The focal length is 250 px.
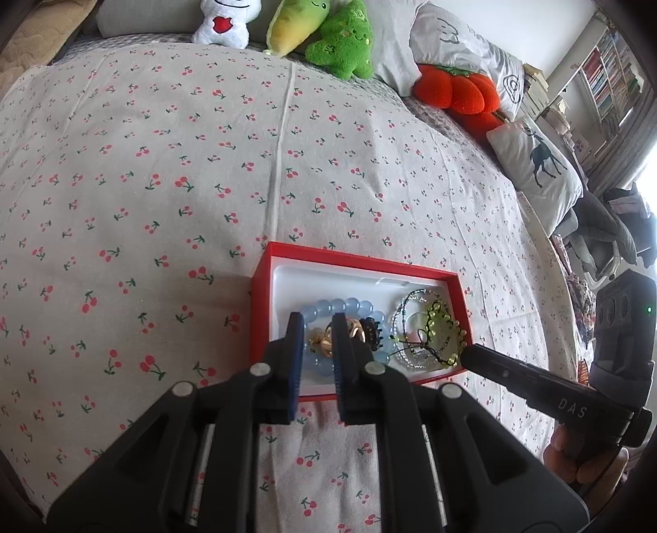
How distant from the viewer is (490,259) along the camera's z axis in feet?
1.19

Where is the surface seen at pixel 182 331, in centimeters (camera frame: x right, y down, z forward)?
(-9.0, 4.8, 14.6)

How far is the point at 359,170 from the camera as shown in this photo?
29.8cm

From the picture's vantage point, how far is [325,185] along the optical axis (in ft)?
0.84

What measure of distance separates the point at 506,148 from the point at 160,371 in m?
0.94

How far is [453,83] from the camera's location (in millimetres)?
547

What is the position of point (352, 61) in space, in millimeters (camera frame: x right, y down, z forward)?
(72, -412, 407)

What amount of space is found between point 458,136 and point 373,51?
12.49 inches

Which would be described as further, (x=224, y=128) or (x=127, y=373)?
(x=224, y=128)

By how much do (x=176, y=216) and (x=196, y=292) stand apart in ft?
0.22

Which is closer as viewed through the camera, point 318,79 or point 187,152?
point 187,152

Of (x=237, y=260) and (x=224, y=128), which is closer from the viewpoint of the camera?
(x=237, y=260)

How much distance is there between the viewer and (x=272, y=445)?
0.445 feet

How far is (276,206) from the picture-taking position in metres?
0.22

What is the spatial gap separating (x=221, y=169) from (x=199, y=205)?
48mm

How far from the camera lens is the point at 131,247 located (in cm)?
15.4

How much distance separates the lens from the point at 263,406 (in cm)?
6.4
